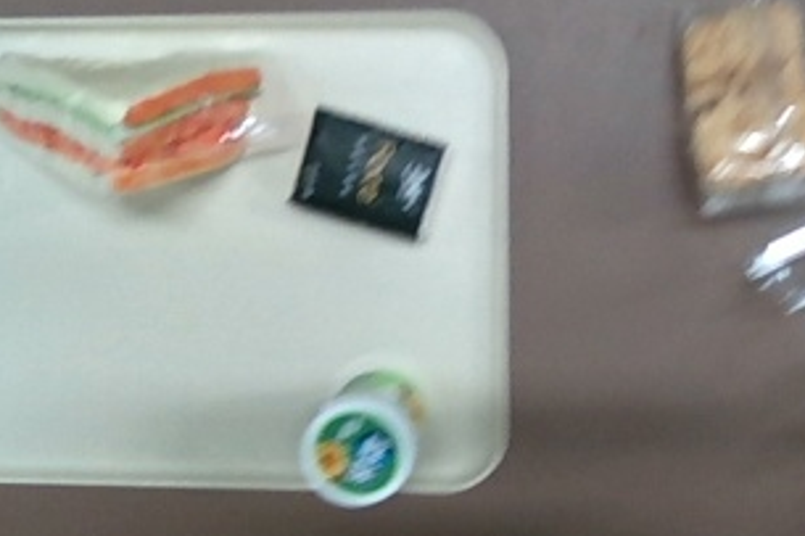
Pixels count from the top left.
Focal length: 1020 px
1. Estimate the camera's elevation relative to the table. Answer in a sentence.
The camera is at 570mm.
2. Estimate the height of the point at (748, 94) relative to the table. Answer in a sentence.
Its height is 44mm.
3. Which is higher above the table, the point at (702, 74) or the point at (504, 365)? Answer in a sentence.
The point at (702, 74) is higher.
